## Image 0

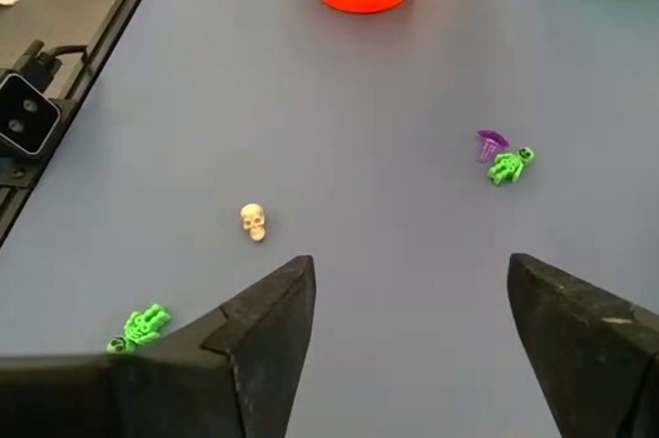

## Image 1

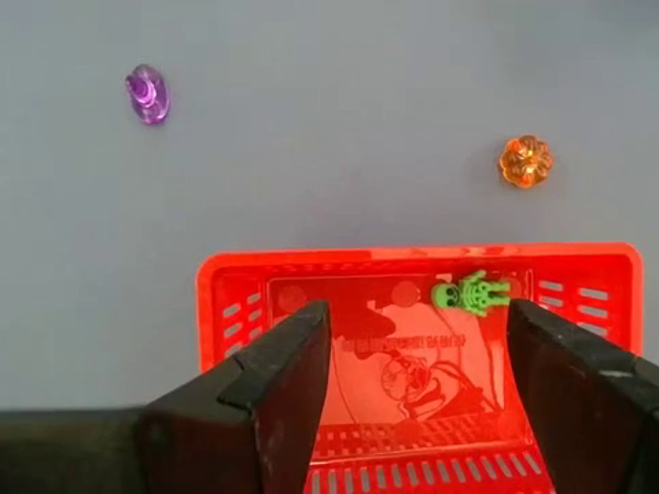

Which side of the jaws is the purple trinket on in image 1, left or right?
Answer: left
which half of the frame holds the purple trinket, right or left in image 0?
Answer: right
